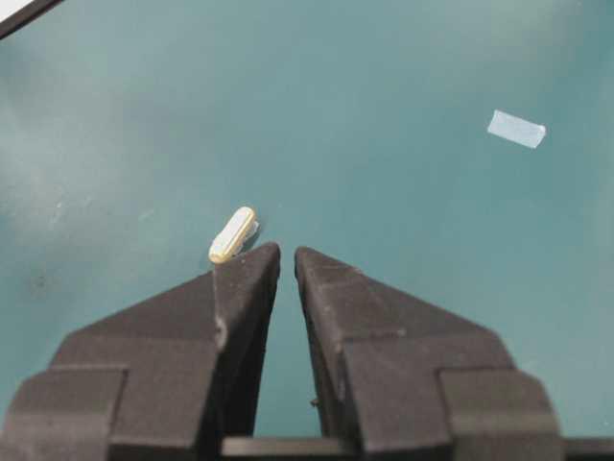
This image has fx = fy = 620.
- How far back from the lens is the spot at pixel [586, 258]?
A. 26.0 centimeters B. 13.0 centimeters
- A
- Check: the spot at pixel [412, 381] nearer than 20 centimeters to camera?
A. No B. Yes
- B
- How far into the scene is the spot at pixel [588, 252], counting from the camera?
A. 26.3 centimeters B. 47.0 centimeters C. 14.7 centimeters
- A
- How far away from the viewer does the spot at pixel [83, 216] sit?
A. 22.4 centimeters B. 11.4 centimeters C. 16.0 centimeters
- A
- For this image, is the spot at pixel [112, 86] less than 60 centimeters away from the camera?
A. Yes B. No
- A
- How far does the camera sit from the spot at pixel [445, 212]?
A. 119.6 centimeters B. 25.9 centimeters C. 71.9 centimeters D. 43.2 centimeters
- B
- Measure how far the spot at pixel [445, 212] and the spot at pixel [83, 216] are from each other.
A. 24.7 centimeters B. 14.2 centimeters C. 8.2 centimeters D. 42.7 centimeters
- B
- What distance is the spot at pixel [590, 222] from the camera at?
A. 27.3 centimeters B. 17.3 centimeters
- A
